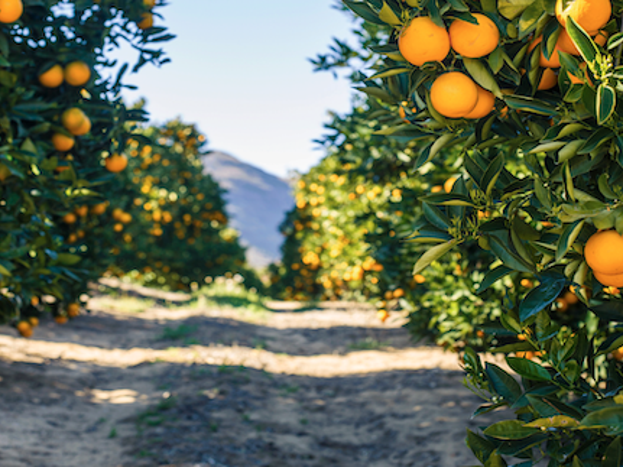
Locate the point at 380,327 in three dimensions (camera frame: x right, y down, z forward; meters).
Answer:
(1.28, 1.73, 10.74)

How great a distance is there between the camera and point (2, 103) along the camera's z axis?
2502mm

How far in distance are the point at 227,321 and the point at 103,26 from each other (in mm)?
7645

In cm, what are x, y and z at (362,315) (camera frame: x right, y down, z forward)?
(109, 179, 1263)

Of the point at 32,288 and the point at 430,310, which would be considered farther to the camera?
the point at 430,310

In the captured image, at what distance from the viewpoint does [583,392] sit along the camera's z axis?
1367mm

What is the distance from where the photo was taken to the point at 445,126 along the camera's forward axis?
1.59 metres

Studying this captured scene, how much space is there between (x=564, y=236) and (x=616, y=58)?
39 centimetres

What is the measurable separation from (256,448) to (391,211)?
230 centimetres

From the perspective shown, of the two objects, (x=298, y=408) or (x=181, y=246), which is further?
(x=181, y=246)

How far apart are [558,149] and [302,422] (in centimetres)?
417

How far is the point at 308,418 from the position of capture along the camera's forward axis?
17.0ft

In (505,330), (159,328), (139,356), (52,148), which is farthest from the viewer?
(159,328)

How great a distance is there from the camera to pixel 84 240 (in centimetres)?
612

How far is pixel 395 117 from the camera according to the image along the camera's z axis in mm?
2008

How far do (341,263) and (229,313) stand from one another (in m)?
3.70

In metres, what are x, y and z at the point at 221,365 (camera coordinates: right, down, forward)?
(-1.02, 1.49, 6.54)

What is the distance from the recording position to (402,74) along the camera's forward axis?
1.68 m

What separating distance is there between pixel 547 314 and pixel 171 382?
5074mm

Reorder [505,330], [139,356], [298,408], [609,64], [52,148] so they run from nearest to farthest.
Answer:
[609,64] < [505,330] < [52,148] < [298,408] < [139,356]

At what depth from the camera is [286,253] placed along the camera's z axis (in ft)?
66.1

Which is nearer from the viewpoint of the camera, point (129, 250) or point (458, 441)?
point (458, 441)

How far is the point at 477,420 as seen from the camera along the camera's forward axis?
4898 mm
